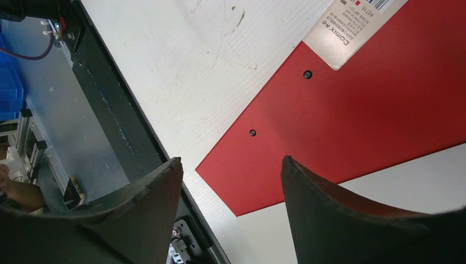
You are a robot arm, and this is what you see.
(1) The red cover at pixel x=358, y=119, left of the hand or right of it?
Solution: Right, as far as I can tell.
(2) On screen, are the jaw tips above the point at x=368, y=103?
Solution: No.
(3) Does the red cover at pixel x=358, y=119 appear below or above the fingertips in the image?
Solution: The red cover at pixel x=358, y=119 appears above the fingertips in the image.
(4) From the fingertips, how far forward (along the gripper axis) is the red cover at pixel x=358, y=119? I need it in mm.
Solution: 58 millimetres or so.
